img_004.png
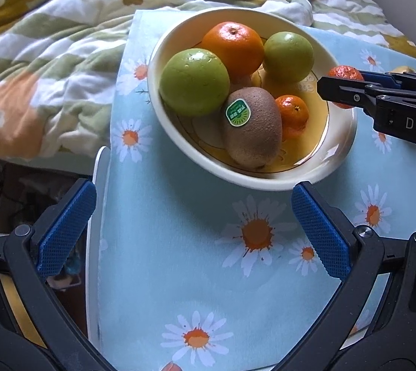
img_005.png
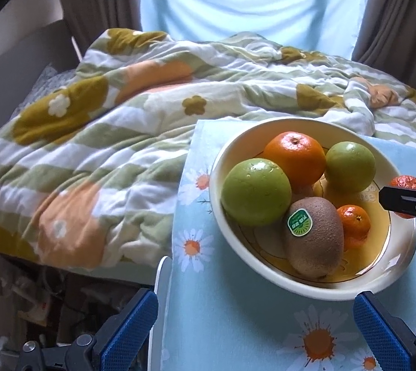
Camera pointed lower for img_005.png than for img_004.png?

no

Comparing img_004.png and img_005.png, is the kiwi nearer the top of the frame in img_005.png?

no

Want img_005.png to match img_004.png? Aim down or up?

down

